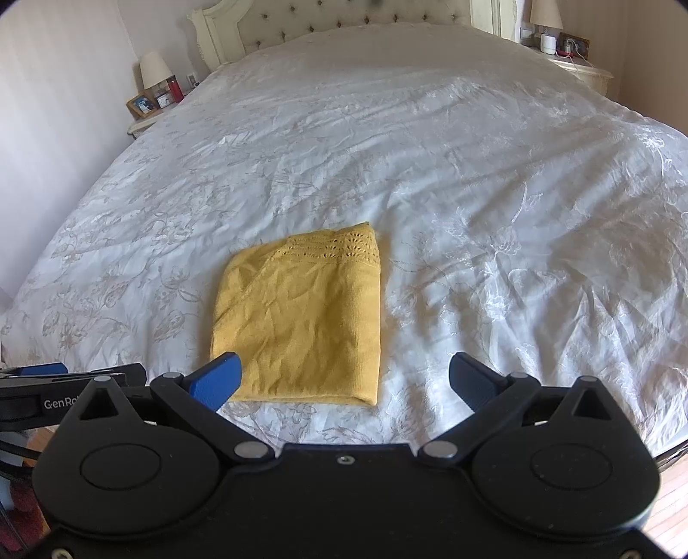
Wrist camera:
The camera's distance to the tufted headboard at (344,21) comes out to 123.4 centimeters.
Point (179,38) lies at roughly 129.2 centimeters from the camera.
Of point (531,344) and point (115,129), the shallower in depth is point (531,344).
As the crow flies, the tufted headboard at (344,21) to point (115,129) is 142.3 centimeters.
Between point (513,271) and point (271,102), the nearer to the camera turns out to be point (513,271).
The camera sees point (176,402) at a depth of 7.0 centimeters.
